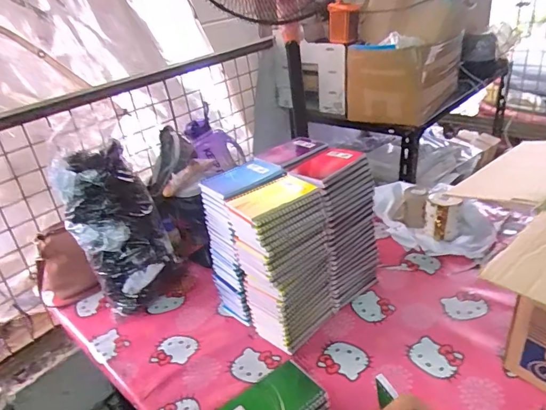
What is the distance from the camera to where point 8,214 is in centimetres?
95.7

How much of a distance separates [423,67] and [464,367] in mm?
780

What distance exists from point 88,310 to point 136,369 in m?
0.22

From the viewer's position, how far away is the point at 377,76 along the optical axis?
114.9 cm

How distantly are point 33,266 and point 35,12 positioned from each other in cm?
76.3

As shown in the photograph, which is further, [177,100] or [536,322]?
[177,100]

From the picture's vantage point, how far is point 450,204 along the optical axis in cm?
94.3

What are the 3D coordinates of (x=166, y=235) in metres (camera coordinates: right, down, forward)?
(-0.234, 0.066, 0.930)

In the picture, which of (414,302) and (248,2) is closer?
(414,302)

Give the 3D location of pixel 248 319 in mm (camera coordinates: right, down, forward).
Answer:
(-47, 219, 814)

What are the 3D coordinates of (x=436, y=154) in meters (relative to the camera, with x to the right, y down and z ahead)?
(0.580, -0.179, 1.508)

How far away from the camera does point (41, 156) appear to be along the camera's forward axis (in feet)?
3.08

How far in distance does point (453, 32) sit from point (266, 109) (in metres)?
0.63

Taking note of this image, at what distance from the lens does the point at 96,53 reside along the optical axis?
1.39 metres

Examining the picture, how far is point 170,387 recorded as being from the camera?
0.71 m

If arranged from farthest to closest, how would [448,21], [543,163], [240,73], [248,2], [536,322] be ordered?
[240,73]
[448,21]
[248,2]
[543,163]
[536,322]

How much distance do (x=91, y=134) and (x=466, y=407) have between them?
93.9 centimetres

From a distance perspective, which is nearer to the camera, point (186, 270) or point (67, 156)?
point (67, 156)

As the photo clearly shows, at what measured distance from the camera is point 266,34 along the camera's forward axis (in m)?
1.44

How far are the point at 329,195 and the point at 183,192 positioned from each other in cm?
43.3

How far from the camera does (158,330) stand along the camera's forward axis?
84.1cm

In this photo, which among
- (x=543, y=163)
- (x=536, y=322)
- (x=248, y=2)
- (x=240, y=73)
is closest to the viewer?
(x=536, y=322)

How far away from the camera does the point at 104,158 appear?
0.83 meters
